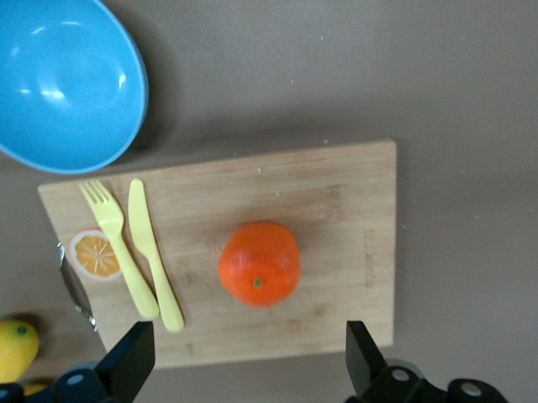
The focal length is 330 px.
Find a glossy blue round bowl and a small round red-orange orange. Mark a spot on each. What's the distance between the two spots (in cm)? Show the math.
Glossy blue round bowl: pixel (63, 80), depth ≈ 26.6 cm
Small round red-orange orange: pixel (259, 263), depth ≈ 26.6 cm
Gap across the image ≈ 22.1 cm
Depth gap = 26.6 − 26.6 = 0.0 cm
Total distance = √(gap across the image² + depth gap²) = √(22.1² + 0.0²) = 22.1 cm
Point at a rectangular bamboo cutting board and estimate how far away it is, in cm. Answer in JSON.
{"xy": [336, 210], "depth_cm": 31.0}
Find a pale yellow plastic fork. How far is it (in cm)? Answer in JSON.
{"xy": [116, 248], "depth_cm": 31.5}
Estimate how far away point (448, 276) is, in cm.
35.6
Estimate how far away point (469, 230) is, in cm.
33.5
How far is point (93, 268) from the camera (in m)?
0.329
